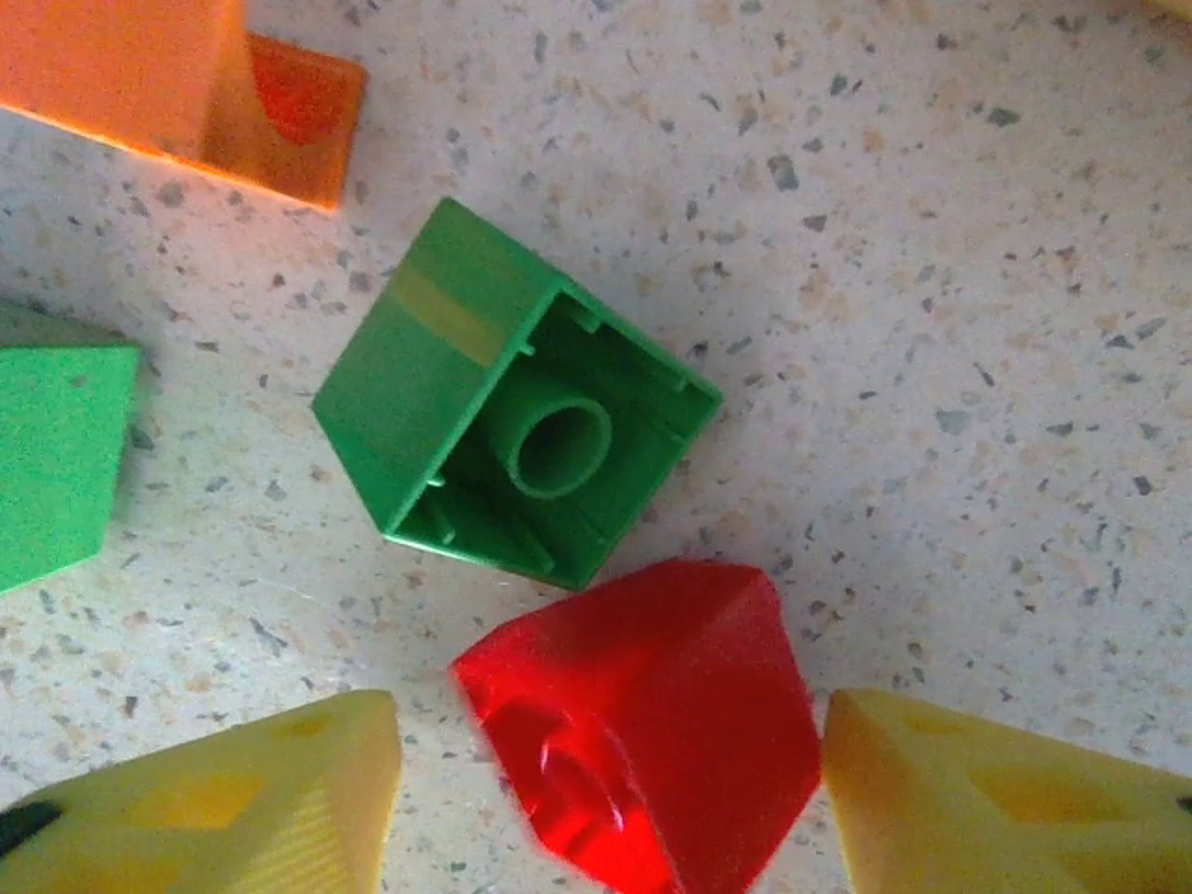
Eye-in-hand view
Calling sorted(objects, key=lambda o: o.y) on pixel coordinates with y pointing down, which is last, the hollow-bottomed green lego seen at (x=507, y=423) or the red lego seen at (x=643, y=708)?
Answer:
the red lego
Which of the orange lego seen at (x=168, y=79) or the red lego seen at (x=643, y=708) could be slid left, as the camera sees it, without getting any closer to the other?
Answer:
the orange lego
If a detector's box slid from the red lego seen at (x=643, y=708) onto the orange lego seen at (x=168, y=79) by mistake, did it slide left or right?
Answer:
left
If the screen darkens row by row starting at the bottom, which of the red lego seen at (x=643, y=708) or the orange lego seen at (x=168, y=79) goes dark first?
Answer:
the red lego
